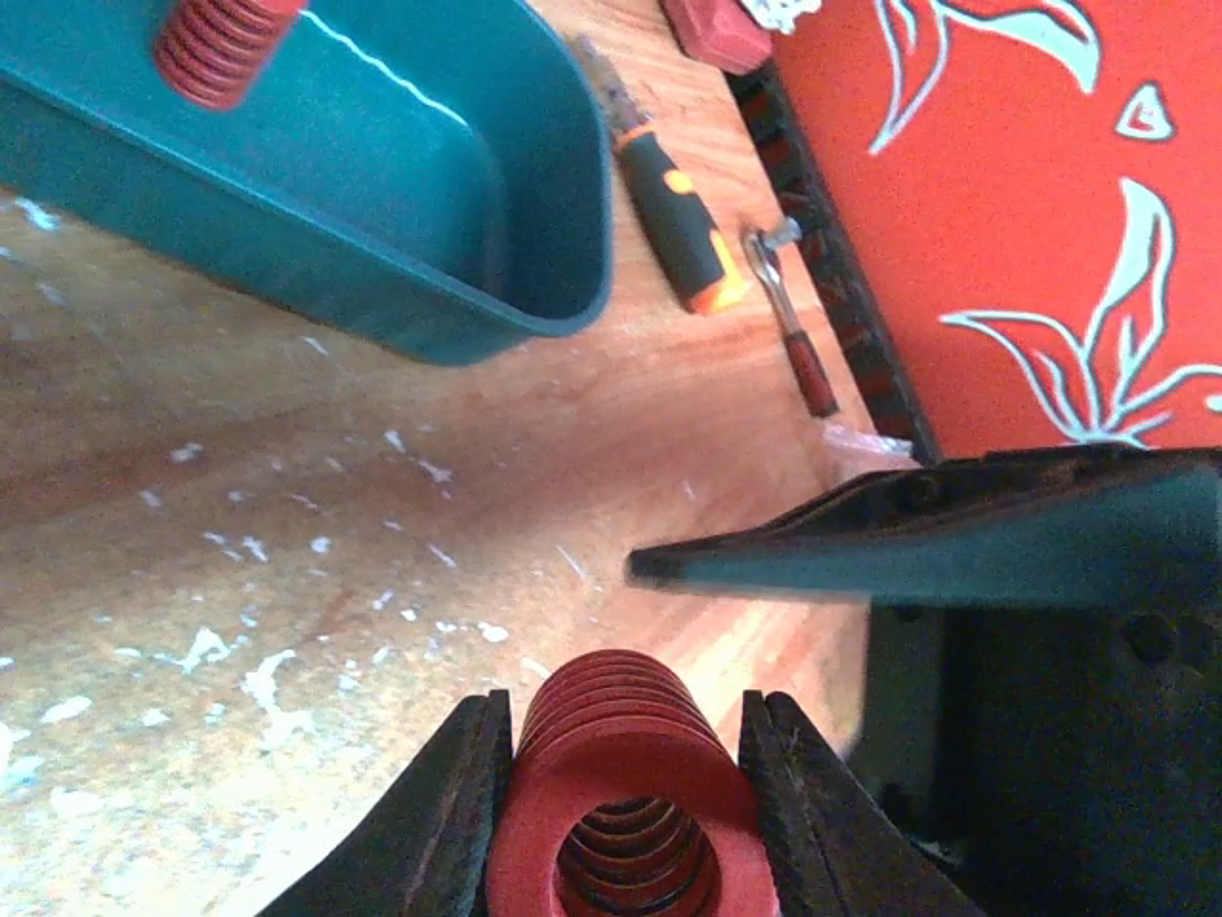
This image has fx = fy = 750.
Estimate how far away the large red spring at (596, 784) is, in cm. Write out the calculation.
Actual span ~ 2.7 cm
Endpoints: (510, 784), (747, 784)
Apparent span = 747 - 510 = 237 px
Depth = focal length * actual span / apparent span = 750 * 2.7 / 237 = 8.5 cm
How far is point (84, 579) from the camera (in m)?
0.20
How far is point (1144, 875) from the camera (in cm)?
10.6
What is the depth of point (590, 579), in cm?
33.5
